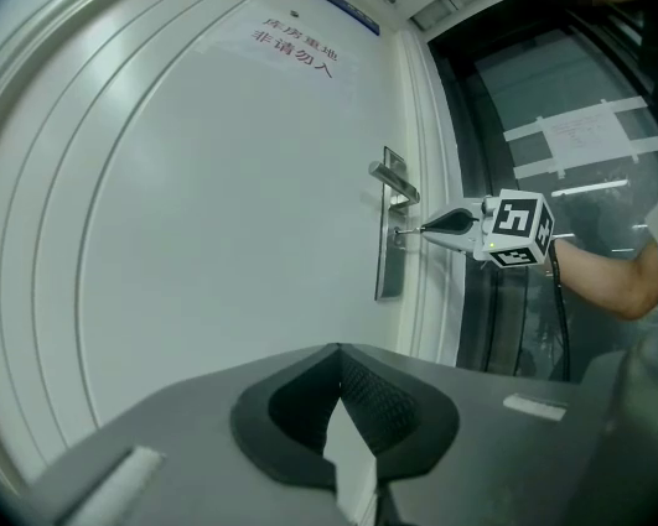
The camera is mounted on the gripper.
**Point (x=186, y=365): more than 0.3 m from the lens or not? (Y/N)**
N

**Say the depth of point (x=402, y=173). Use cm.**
~38.1 cm

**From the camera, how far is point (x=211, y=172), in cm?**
~20.2 cm

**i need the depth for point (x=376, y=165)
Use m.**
~0.257 m

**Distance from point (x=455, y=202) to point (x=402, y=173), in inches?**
~6.4 in

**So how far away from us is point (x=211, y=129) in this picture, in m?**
~0.196 m

